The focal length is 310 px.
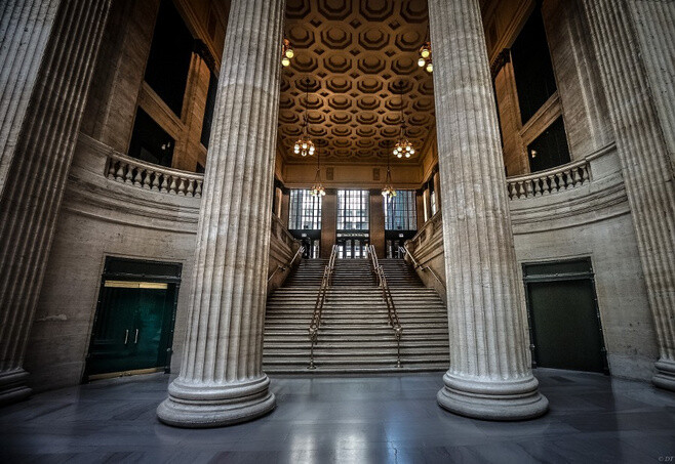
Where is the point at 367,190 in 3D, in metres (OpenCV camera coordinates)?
(2.04, -2.84, 20.72)

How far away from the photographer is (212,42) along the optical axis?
1170 cm

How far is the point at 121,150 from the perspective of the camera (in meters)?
7.45

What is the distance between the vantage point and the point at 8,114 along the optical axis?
4.58m

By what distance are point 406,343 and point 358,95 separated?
498 inches

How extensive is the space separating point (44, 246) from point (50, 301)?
1.09m

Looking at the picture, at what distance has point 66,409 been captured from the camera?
4117 mm

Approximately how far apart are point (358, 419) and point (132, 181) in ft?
22.3

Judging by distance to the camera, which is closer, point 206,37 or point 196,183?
point 196,183

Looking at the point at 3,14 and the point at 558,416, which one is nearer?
the point at 558,416

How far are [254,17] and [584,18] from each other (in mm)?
8266

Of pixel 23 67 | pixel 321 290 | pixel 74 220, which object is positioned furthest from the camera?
pixel 321 290

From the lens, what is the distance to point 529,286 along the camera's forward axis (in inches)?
301

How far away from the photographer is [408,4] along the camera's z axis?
35.4 ft

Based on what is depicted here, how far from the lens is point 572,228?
707 cm

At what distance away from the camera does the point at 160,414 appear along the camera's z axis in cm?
350

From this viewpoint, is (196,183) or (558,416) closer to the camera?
(558,416)

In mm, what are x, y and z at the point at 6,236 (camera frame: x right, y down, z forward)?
(-4901, 61, 4543)

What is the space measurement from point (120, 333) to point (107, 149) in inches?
153

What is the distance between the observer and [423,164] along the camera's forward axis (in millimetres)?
20484

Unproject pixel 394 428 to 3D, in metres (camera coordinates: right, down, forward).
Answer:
(0.63, 2.17, 3.37)

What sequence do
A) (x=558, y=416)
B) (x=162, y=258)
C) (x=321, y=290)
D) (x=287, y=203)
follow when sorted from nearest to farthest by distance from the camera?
(x=558, y=416)
(x=162, y=258)
(x=321, y=290)
(x=287, y=203)

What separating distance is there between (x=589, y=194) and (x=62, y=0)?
10844 millimetres
